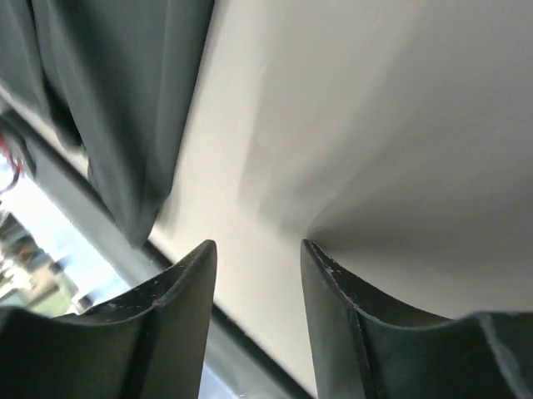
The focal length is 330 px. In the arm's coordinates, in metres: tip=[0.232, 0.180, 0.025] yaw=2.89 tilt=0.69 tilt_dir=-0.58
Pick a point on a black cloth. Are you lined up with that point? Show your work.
Black cloth: at (108, 66)
Spot straight below the gripper: (279, 227)
Error right in the image ≈ -0.113 m
Error up in the image ≈ 0.057 m
Image right, in the arm's axes = (cos(yaw), sin(yaw)) = (cos(2.89), sin(2.89)) = (-0.969, 0.249)
Image up, in the arm's axes = (-sin(yaw), cos(yaw)) = (-0.249, -0.969)
Move = error right × image right + error up × image up = -0.113 × (-0.969, 0.249) + 0.057 × (-0.249, -0.969) = (0.095, -0.083) m
New position = tip + move = (0.232, 0.180) + (0.095, -0.083) = (0.327, 0.097) m
Length of the move = √(0.095² + (-0.083)²) = 0.126 m
Lined up (within 0.02 m)? 0.126 ≥ 0.02, so no
